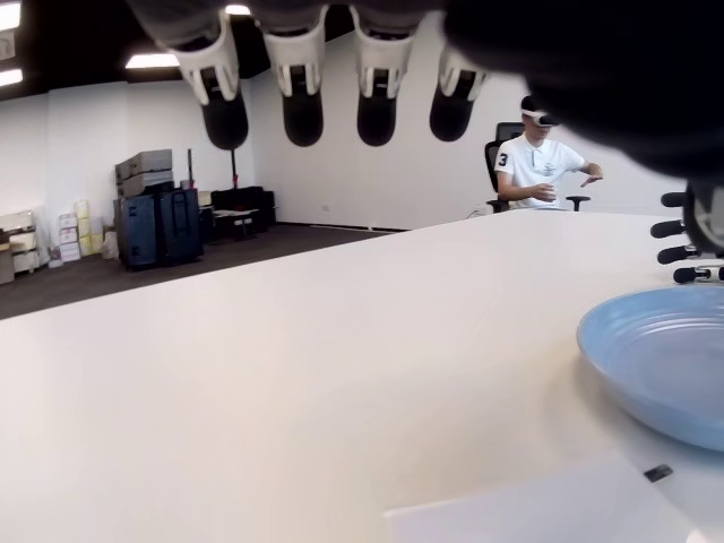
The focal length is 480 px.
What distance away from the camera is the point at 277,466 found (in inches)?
6.16

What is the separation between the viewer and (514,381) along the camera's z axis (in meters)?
0.207

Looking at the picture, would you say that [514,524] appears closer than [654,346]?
Yes

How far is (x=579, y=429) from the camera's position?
0.157m

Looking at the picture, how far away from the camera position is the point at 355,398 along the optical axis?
206mm

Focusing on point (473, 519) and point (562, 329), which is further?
point (562, 329)

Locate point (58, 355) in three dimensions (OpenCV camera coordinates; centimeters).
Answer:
(-21.1, 5.9, 27.3)

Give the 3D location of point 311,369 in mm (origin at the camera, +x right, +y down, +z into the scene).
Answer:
(-24, 51, 244)

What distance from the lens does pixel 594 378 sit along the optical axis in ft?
0.637

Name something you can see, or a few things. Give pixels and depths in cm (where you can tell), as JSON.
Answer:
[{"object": "charger", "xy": [542, 514], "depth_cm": 11.6}, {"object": "plate", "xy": [663, 356], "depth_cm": 19.1}, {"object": "chair", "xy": [491, 156]}]

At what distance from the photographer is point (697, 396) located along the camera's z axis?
0.493ft

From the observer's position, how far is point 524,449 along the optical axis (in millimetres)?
151

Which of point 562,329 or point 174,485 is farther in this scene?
point 562,329

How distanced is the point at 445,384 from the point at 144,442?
0.138 m

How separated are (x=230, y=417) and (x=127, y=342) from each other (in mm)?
151

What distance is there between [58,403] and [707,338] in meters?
0.354

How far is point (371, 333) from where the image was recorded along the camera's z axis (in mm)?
295

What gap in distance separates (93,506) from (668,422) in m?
0.198
